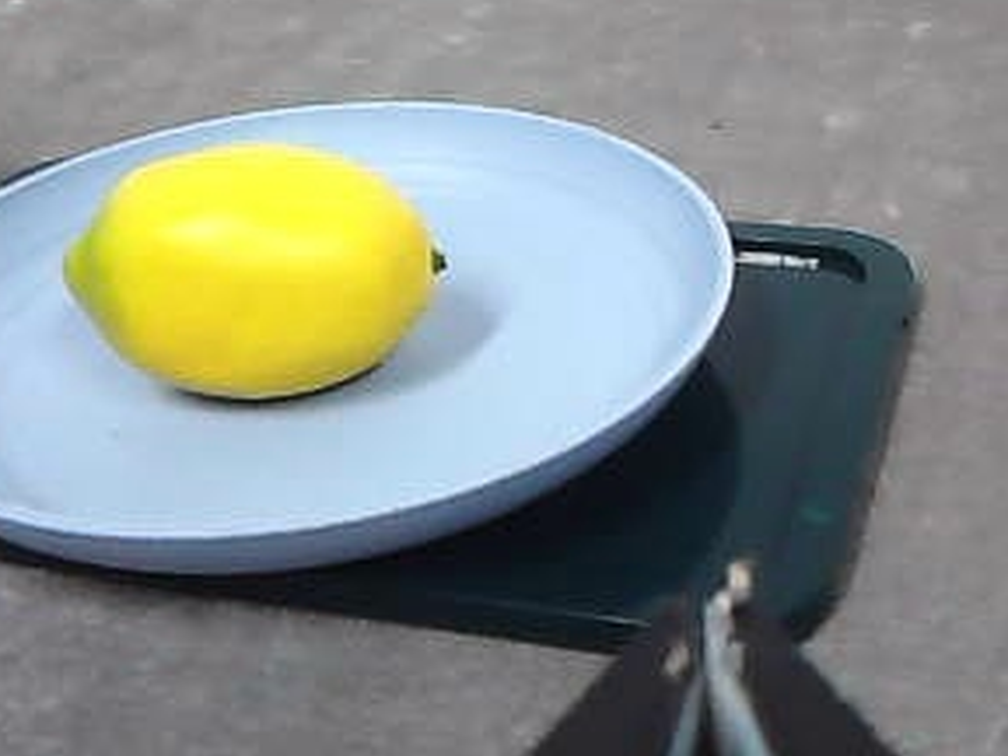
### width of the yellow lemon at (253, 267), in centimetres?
About 5.6 cm

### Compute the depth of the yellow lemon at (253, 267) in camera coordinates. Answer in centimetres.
About 33.4 cm

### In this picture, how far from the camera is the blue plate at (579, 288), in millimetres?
About 395 mm

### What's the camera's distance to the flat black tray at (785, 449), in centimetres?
About 35.1 cm

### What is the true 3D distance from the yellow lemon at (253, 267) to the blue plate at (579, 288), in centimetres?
About 8.8 cm

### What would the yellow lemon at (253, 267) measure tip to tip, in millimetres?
About 79 mm

